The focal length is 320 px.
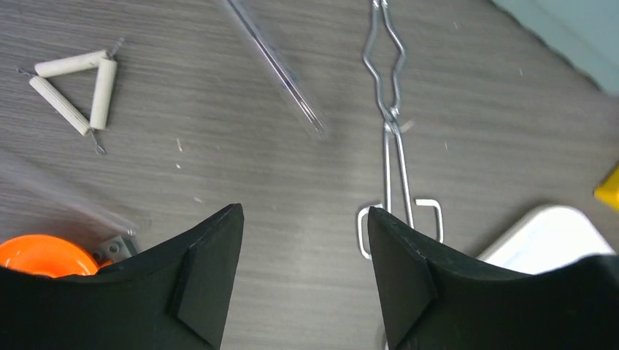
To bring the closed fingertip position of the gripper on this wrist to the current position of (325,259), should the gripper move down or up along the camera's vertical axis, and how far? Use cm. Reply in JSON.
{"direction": "down", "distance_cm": 5.6}

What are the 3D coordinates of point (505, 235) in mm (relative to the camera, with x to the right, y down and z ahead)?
(172, 53, 275)

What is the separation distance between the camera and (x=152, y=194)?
26.5 cm

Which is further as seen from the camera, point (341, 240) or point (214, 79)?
point (341, 240)

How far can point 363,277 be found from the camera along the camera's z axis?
0.283m

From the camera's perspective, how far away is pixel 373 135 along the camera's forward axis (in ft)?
0.877

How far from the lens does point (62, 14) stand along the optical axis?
0.244m

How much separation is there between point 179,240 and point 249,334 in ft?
0.733

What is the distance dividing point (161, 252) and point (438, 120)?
0.245 meters

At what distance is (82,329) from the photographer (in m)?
0.050

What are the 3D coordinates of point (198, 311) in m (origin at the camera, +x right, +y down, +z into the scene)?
(-0.033, 0.041, 0.094)

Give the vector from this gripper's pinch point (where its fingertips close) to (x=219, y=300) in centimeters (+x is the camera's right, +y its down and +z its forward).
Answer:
(-3.0, 2.7, -3.5)

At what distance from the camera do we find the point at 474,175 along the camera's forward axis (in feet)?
0.906

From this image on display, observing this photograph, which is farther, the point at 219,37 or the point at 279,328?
the point at 279,328

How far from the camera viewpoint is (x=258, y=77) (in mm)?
257

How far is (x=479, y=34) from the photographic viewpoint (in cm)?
26.1

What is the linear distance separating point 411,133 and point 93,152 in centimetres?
26.6

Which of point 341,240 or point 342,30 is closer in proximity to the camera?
point 342,30

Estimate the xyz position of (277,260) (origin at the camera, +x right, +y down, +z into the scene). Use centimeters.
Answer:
(-2.8, 7.5, 27.8)

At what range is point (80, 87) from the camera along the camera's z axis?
25.1 centimetres

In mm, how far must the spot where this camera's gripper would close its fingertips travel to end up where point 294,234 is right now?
130

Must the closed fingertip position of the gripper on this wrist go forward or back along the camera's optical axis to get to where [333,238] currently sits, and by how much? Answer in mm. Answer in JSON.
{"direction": "forward", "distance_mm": 128}

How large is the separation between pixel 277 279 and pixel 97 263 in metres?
0.148

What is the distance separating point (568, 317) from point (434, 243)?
6.0 cm

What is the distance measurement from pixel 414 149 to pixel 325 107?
84mm
